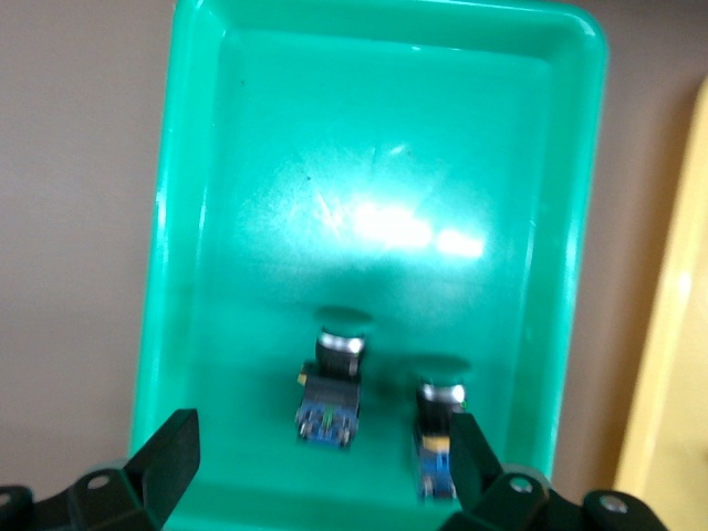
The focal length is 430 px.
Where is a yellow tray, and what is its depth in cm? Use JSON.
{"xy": [665, 453], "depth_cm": 27.2}
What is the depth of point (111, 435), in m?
0.285
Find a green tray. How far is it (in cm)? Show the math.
Pixel: (377, 160)
Edges: (153, 245), (576, 287)
Size in the image = √((576 - 153)² + (287 - 245)²) = 425 px
Real size ≈ 25.1 cm
Distance from the camera = focal length · real size / size in the image = 430 · 25.1 / 425 = 25.4 cm
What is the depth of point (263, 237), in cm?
27.7
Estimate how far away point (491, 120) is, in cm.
26.9
